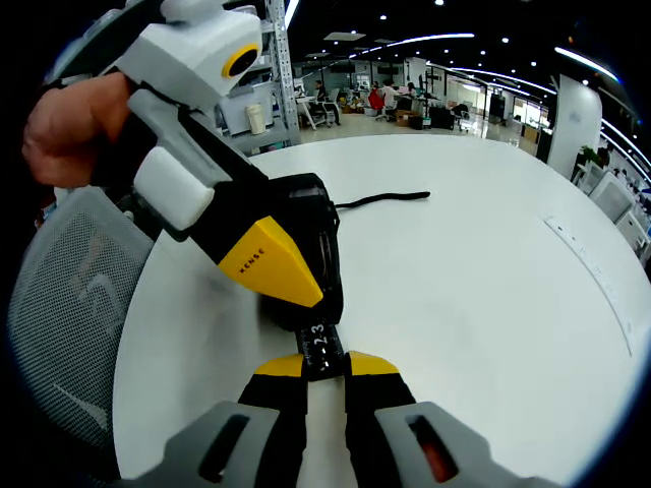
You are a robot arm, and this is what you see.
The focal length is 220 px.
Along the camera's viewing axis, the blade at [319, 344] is 112mm out.
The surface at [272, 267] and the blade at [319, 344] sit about 54mm from each other.
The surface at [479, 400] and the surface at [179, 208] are 189mm apart.
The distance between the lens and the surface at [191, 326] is 144mm.
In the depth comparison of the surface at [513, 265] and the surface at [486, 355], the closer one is the surface at [486, 355].
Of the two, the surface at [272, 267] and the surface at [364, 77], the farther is the surface at [364, 77].
